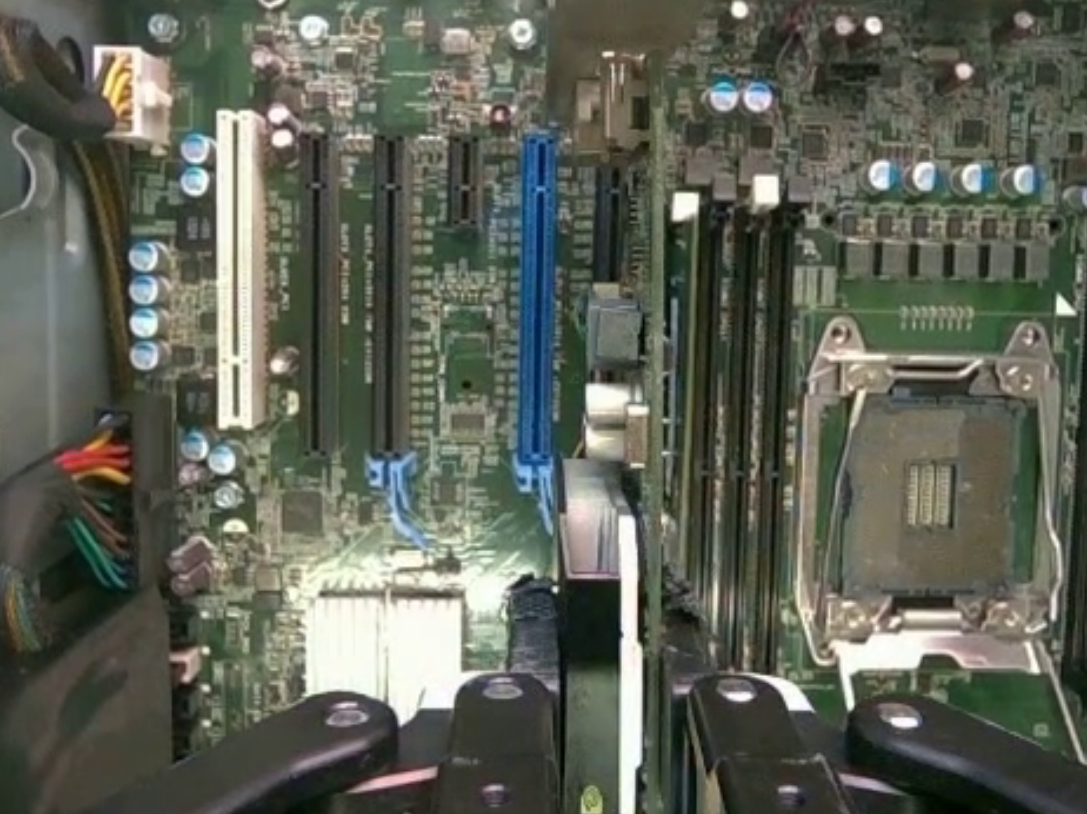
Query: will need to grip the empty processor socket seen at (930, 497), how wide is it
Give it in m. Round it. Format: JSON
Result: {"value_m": 0.05}
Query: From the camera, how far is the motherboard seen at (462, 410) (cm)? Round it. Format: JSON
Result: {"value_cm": 27}
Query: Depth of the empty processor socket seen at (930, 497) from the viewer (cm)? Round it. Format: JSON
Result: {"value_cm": 27}
